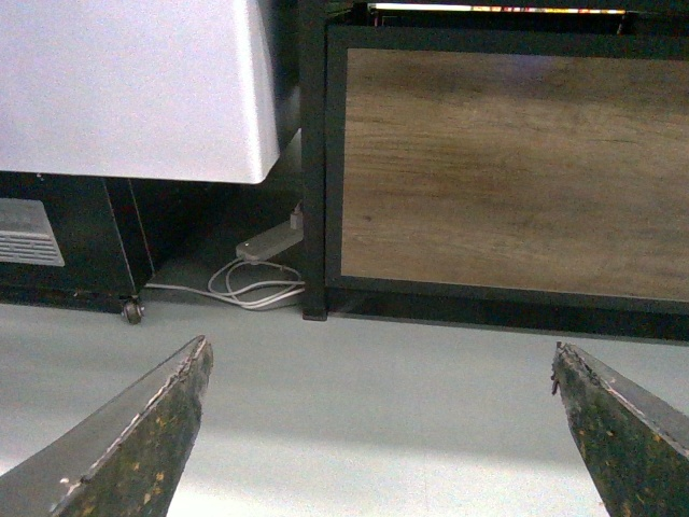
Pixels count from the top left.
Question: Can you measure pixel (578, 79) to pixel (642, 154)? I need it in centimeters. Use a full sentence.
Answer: The distance of pixel (578, 79) from pixel (642, 154) is about 16.4cm.

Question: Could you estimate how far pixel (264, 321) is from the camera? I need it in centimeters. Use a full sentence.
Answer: Relative to the camera, pixel (264, 321) sits at a depth of 87.6cm.

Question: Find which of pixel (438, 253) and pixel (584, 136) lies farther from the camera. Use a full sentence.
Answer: Between pixel (584, 136) and pixel (438, 253), the one that lies farther from the camera is pixel (438, 253).

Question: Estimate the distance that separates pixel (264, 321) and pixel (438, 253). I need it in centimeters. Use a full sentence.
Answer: A string stretched from pixel (264, 321) to pixel (438, 253) would measure 37.3cm.

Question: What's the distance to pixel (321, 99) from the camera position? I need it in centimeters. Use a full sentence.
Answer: The distance from the camera to pixel (321, 99) is 65.8cm.

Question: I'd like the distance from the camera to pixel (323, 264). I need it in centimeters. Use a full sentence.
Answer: Relative to the camera, pixel (323, 264) sits at a depth of 83.3cm.

